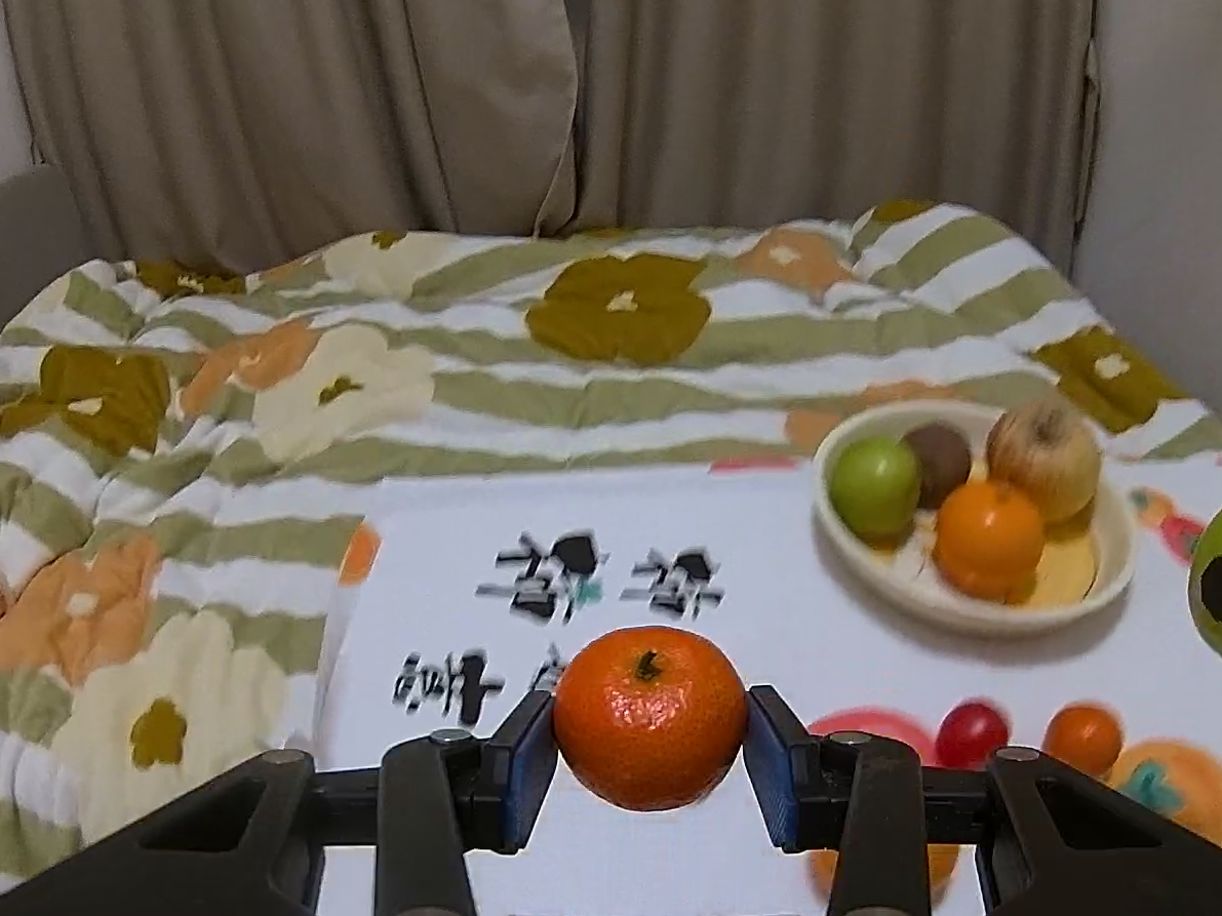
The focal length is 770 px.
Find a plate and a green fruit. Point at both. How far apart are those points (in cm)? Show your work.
Plate: at (973, 616), depth ~ 34.1 cm
Green fruit: at (876, 473), depth ~ 39.9 cm
Offset across the image ~ 7.9 cm
Depth offset = 39.9 - 34.1 = 5.8 cm
Distance = sqrt(offset across the image**2 + depth offset**2) = sqrt(7.9**2 + 5.8**2) = 9.8 cm
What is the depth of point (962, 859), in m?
0.272
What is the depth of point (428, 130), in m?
1.179
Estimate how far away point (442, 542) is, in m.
0.441
